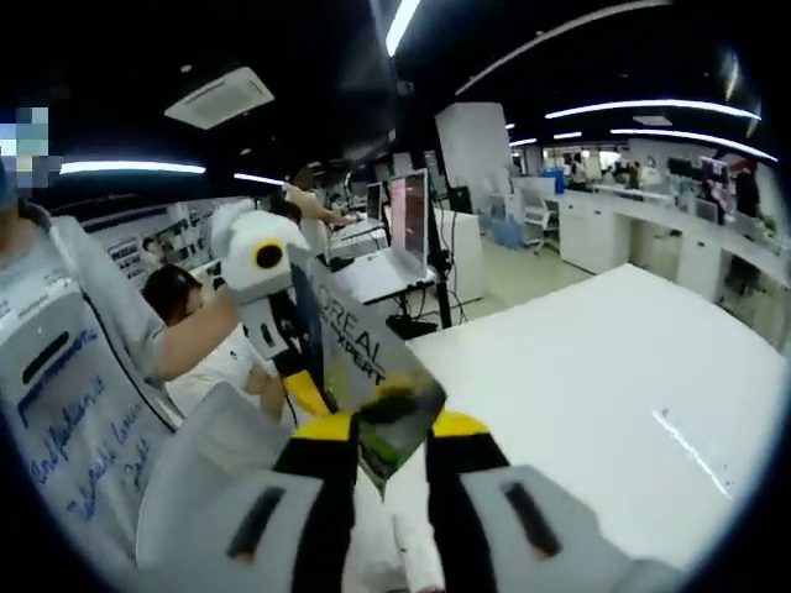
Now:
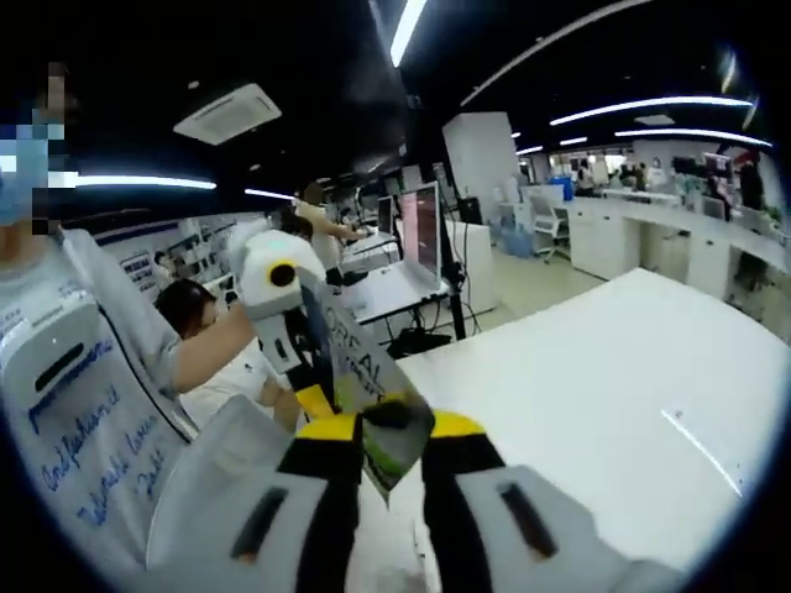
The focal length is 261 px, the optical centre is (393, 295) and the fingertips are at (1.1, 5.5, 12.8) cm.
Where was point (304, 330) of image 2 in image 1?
[290, 315]
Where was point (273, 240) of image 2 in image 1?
[260, 221]
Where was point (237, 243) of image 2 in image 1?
[222, 225]
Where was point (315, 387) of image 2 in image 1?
[303, 373]
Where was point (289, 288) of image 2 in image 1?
[276, 270]
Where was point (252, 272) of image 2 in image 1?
[238, 254]
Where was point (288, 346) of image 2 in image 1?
[274, 331]
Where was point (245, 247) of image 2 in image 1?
[230, 229]
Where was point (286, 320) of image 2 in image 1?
[271, 305]
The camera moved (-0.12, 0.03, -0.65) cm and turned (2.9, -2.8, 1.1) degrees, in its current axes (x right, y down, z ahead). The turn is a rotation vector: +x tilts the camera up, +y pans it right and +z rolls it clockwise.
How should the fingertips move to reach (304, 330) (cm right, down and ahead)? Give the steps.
Same point in image 1: (290, 315)
Lens distortion: small
Corrected for the turn = (290, 315) rotated by (-2.9, 2.8, -1.1) degrees = (304, 330)
Disparity in x = 304 - 304 = 0 px, too small to triangulate
Depth ~ 23.0 cm
Right of the camera ~ -8.2 cm
Down from the camera ~ 3.2 cm
From the fingertips = (right, down, depth) - fingertips = (-8.2, 3.2, 23.0) - (1.1, 5.5, 12.8) = (-9.3, -2.3, 10.2) cm
Between the fingers? no
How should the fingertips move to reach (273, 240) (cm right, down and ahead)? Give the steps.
Same point in image 1: (260, 221)
Lens distortion: too large to triangulate
Depth ~ 20.1 cm
Right of the camera ~ -10.1 cm
Down from the camera ~ -4.7 cm
From the fingertips = (right, down, depth) - fingertips = (-10.1, -4.7, 20.1) - (1.1, 5.5, 12.8) = (-11.2, -10.2, 7.3) cm
Between the fingers? no
